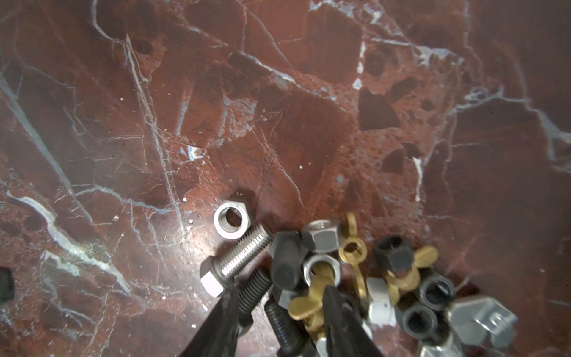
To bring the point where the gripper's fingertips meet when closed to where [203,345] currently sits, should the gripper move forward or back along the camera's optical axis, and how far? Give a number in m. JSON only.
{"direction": "back", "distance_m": 0.033}

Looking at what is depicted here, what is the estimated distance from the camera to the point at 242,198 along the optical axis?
144 millimetres

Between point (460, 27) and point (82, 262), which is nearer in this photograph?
point (460, 27)

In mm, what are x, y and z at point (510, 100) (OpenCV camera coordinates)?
(142, -45, 123)

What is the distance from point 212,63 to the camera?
0.14m

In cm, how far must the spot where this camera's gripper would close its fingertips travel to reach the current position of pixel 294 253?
2.4

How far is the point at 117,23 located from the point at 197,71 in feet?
0.22

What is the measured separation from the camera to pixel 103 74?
0.484 feet

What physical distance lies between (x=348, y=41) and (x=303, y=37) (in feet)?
0.10

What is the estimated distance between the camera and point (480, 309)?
120 mm

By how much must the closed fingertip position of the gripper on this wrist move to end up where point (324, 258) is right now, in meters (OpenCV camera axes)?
(0.028, -0.003, 0.034)

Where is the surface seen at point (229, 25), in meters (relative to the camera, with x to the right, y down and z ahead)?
(-0.034, -0.098, 0.136)

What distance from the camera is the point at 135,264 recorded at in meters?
0.16

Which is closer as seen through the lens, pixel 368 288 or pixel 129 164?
pixel 368 288

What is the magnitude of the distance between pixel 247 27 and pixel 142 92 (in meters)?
0.09

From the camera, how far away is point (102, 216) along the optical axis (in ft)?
0.51

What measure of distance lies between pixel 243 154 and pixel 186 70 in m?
0.07

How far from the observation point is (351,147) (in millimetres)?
134

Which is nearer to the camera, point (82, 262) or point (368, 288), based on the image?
point (368, 288)

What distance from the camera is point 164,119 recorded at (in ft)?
0.48

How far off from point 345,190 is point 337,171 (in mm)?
13

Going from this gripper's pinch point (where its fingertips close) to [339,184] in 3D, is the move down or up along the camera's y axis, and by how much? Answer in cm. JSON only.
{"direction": "up", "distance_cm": 4.7}

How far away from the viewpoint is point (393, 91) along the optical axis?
0.13 meters

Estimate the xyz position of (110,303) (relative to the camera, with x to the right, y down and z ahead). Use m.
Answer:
(-0.136, 0.093, 0.161)

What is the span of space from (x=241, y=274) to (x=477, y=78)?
19.6 cm
